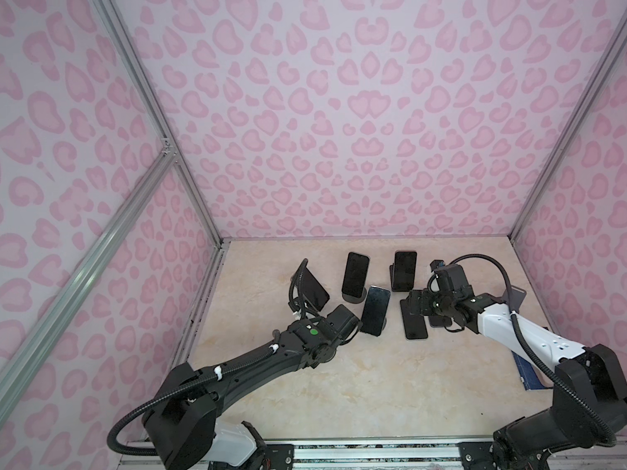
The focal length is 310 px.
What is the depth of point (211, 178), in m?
1.050
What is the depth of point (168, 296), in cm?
95.4
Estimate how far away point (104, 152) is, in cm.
71.5
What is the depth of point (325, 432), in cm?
79.6
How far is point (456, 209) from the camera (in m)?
1.168
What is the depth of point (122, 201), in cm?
76.4
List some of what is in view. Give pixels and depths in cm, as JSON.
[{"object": "blue phone", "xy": [412, 308], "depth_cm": 81.9}, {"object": "back middle green phone", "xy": [356, 265], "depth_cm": 96.8}, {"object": "centre green phone on stand", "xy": [376, 303], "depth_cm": 94.0}, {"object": "round stand", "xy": [351, 298], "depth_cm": 104.4}, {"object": "aluminium diagonal frame bar", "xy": [167, 162], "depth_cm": 88.3}]
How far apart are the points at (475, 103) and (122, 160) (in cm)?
94.7
